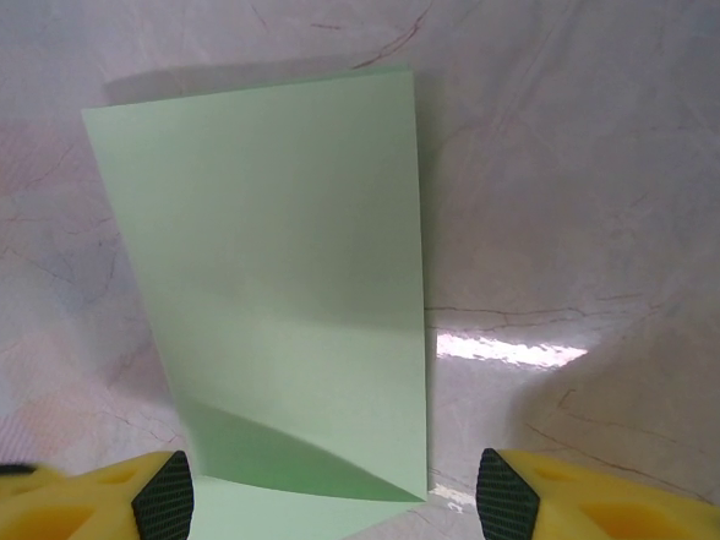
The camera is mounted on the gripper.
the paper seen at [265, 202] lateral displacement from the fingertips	Left 16 mm.
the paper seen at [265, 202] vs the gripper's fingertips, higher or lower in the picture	Higher.
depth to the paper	112 mm.
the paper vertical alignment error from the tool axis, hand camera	Up 42 mm.
